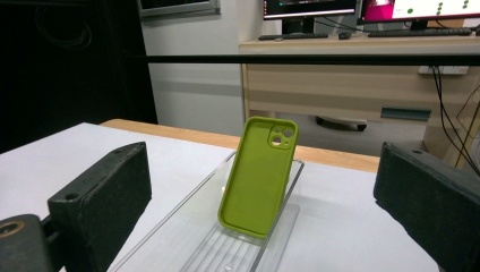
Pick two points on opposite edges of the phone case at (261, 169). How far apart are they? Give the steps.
Actual span ≈ 15.1 cm
Opposite edges: (242, 231), (278, 119)
Span in pixels = √((278 − 242)² + (231 − 119)²) = 118 px
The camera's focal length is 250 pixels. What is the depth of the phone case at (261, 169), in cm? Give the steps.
Depth = focal length × actual span ÷ span in pixels = 250 × 15.1 ÷ 118 = 32.0 cm
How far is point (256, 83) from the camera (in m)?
1.558
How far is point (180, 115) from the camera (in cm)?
190.8
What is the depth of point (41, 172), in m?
0.467
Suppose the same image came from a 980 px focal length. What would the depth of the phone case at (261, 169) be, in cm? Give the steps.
Depth = focal length × actual span ÷ span in pixels = 980 × 15.1 ÷ 118 = 125.4 cm
